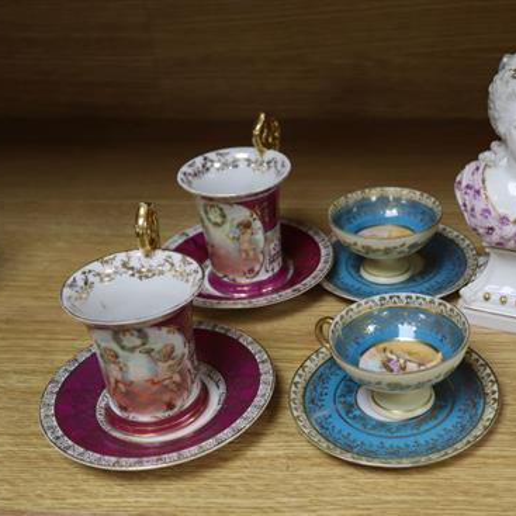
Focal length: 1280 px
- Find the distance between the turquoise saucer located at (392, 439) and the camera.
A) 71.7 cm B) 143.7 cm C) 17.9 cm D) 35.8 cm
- A
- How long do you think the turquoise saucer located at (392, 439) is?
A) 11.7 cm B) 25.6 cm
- A
